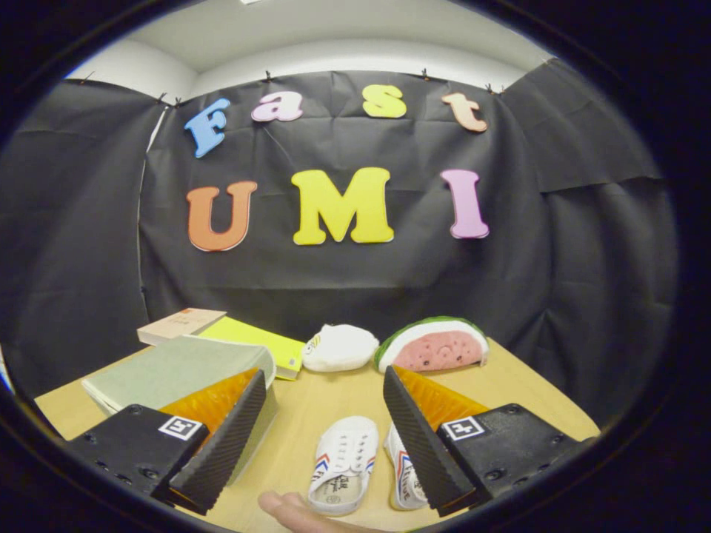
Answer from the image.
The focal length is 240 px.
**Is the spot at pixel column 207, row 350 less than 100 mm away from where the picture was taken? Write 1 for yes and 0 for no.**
0

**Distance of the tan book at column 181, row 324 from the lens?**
477 mm or so.

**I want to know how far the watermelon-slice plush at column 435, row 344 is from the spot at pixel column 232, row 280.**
Approximately 724 mm.

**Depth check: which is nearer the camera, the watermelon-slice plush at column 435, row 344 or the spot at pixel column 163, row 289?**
That would be the watermelon-slice plush at column 435, row 344.

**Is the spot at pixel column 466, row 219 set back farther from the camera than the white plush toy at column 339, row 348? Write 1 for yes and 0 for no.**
1

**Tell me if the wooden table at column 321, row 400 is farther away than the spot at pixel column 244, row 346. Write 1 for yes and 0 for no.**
1

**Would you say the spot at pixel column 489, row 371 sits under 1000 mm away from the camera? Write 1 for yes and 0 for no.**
1

